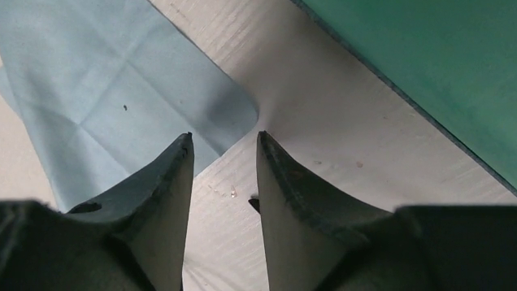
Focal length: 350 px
Depth-wise, along the approach, the light blue cloth @ (110, 85) lies in front of the fingers by three centimetres.
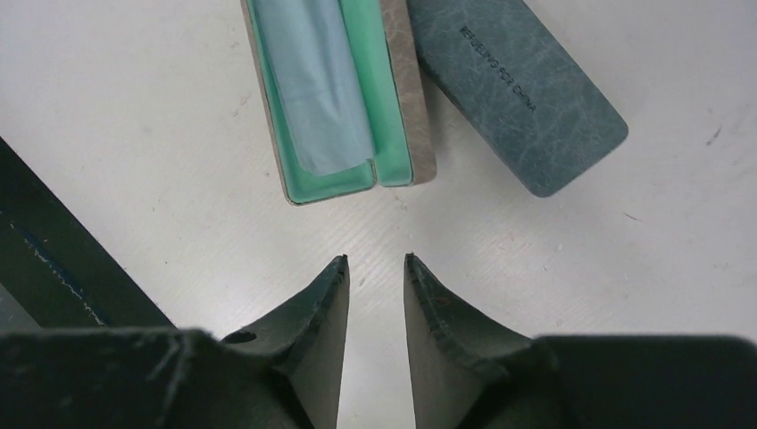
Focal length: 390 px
Depth-wise, along the approach, the light blue cloth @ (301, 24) lies in front of the fingers by nineteen centimetres.
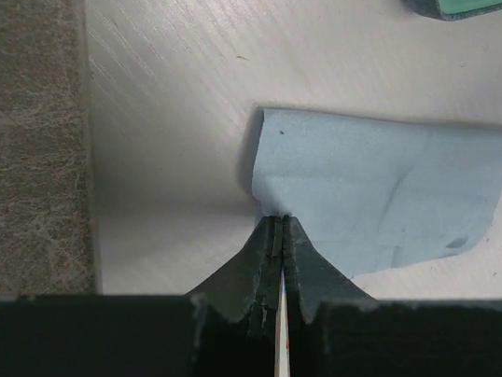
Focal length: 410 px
Depth-wise, along the approach, the light blue cloth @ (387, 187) lies in front of the fingers by three centimetres.
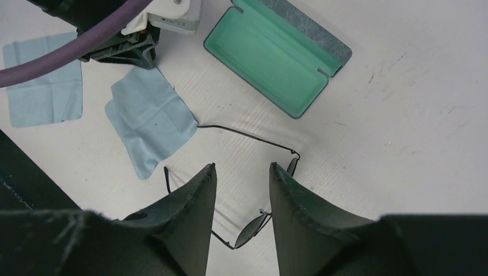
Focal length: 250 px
Depth-wise, along the approach, the green case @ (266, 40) lies in front of the fingers by twenty-three centimetres.
